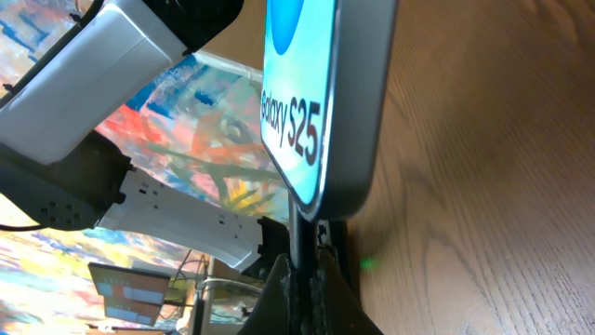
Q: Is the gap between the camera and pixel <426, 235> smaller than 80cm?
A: Yep.
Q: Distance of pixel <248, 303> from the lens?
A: About 152.6cm.
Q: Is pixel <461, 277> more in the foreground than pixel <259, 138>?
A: Yep.
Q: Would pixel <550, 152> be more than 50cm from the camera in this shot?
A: Nope.
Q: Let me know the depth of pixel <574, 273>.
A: About 22.7cm.
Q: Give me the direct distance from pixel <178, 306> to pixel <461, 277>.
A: About 227.4cm.
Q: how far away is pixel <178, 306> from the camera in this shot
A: About 214.5cm.
